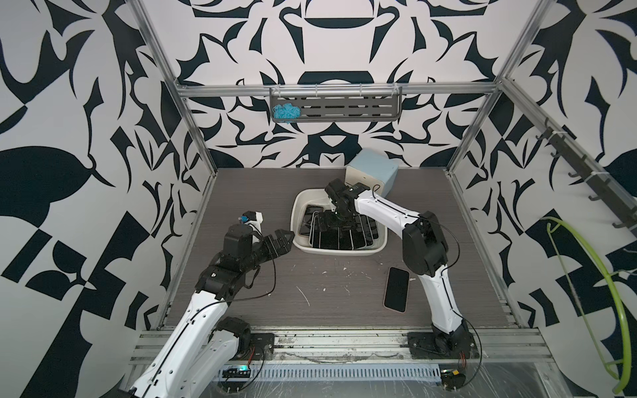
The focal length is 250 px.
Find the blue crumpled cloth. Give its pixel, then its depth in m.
(287, 112), 0.922 m
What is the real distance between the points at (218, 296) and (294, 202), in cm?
53.3
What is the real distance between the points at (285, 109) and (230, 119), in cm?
28.6
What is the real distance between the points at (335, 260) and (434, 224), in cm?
44.3
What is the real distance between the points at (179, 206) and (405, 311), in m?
0.915
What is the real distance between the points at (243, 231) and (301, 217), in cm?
46.8
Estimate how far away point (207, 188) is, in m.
1.215
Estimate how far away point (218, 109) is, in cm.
101.6
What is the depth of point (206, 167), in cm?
121.7
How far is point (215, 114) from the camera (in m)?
1.030
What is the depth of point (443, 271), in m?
0.585
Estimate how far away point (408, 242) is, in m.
0.556
